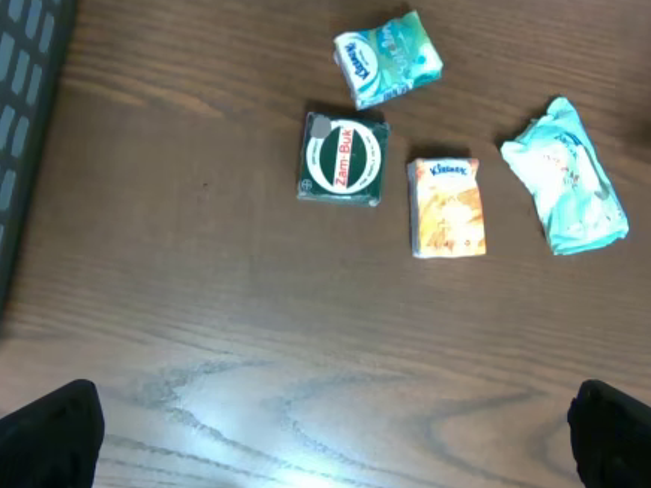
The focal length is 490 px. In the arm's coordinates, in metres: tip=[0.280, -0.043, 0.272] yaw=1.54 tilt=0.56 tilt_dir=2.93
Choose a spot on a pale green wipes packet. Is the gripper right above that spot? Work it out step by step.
Pale green wipes packet: at (385, 57)
Going straight down, the gripper lands at: (289, 316)
Offset right in the image ~ 0.066 m
Offset up in the image ~ 0.191 m
Image right, in the arm's axes = (cos(yaw), sin(yaw)) = (cos(1.54), sin(1.54)) = (0.031, 1.000)
Image up, in the arm's axes = (-sin(yaw), cos(yaw)) = (-1.000, 0.031)
Move = offset right * image right + offset up * image up = 0.066 * (0.031, 1.000) + 0.191 * (-1.000, 0.031) = (-0.189, 0.072) m
Goal = tip + move = (0.280, -0.043) + (-0.189, 0.072) = (0.091, 0.029) m
Distance to move = sqrt((-0.189)**2 + 0.072**2) = 0.202 m
Lined up (within 0.02 m)? 0.202 >= 0.02, so no
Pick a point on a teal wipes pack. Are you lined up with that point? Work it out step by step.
Teal wipes pack: at (548, 155)
Going straight down, the gripper lands at: (289, 316)
Offset right in the image ~ 0.196 m
Offset up in the image ~ 0.125 m
Image right, in the arm's axes = (cos(yaw), sin(yaw)) = (cos(1.54), sin(1.54)) = (0.031, 1.000)
Image up, in the arm's axes = (-sin(yaw), cos(yaw)) = (-1.000, 0.031)
Move = offset right * image right + offset up * image up = 0.196 * (0.031, 1.000) + 0.125 * (-1.000, 0.031) = (-0.119, 0.200) m
Goal = tip + move = (0.280, -0.043) + (-0.119, 0.200) = (0.161, 0.157) m
Distance to move = sqrt((-0.119)**2 + 0.200**2) = 0.233 m
Lined up (within 0.02 m)? 0.233 >= 0.02, so no
